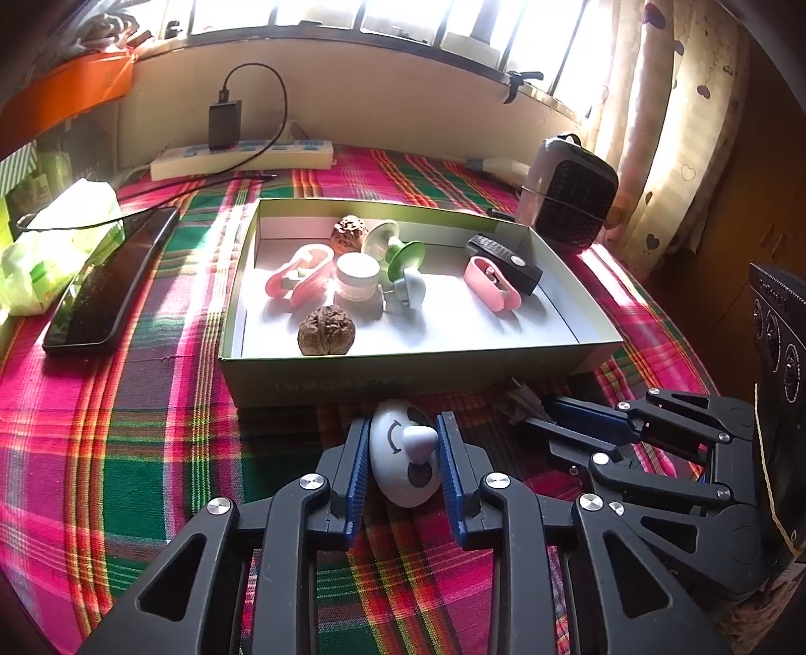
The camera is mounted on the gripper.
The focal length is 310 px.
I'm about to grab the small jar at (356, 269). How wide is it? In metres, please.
Probably around 0.025 metres.
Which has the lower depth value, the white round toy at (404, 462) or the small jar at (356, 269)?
Closer: the white round toy
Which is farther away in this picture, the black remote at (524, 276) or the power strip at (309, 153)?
The power strip is deeper.
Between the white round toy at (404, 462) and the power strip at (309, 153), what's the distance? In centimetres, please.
My estimate is 37.4 centimetres.
